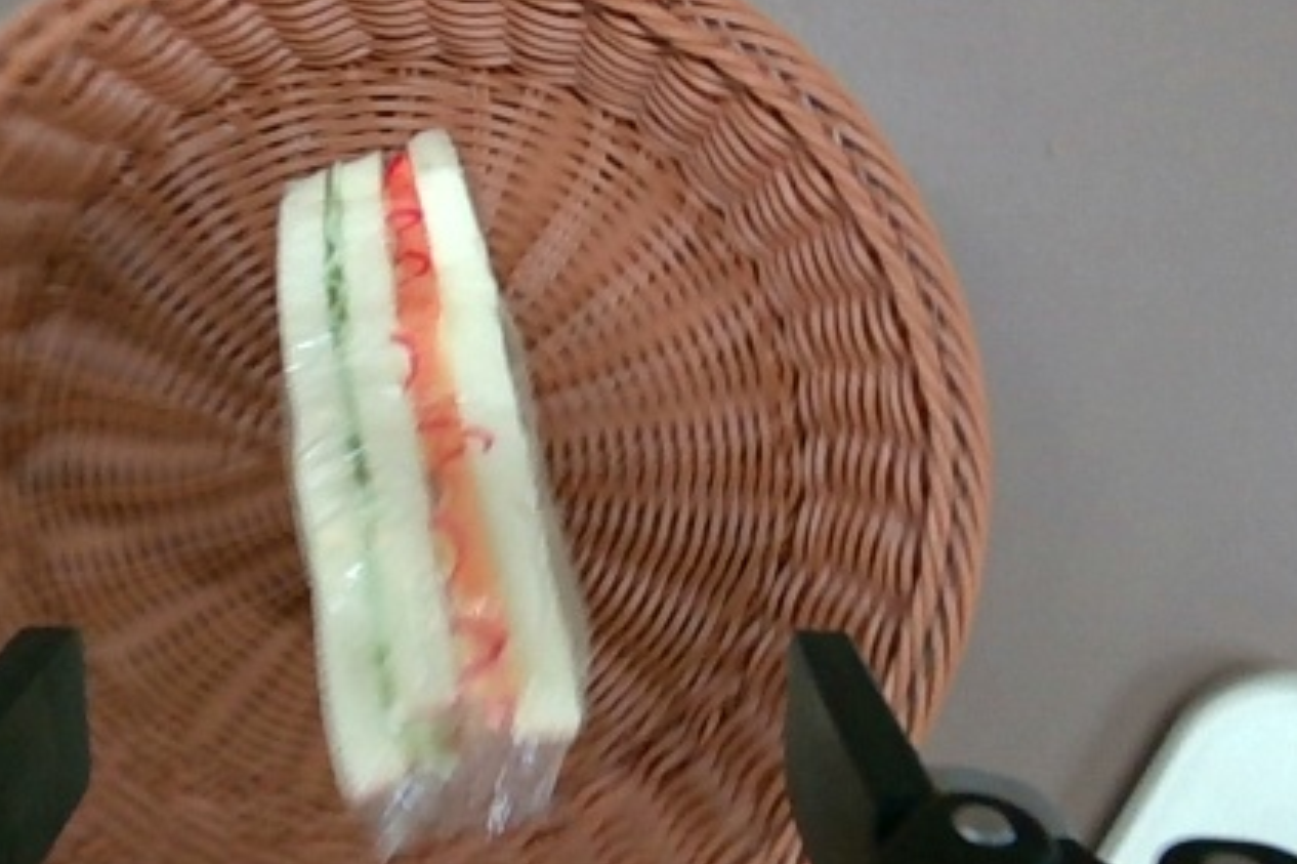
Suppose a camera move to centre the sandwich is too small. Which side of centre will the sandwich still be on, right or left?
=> left
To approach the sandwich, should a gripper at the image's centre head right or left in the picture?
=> left
